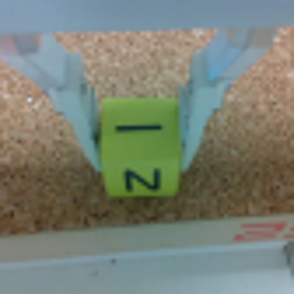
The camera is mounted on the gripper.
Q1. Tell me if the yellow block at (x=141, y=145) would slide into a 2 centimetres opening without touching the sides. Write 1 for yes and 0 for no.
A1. 0

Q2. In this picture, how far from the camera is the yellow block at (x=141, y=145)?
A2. 15.2 centimetres

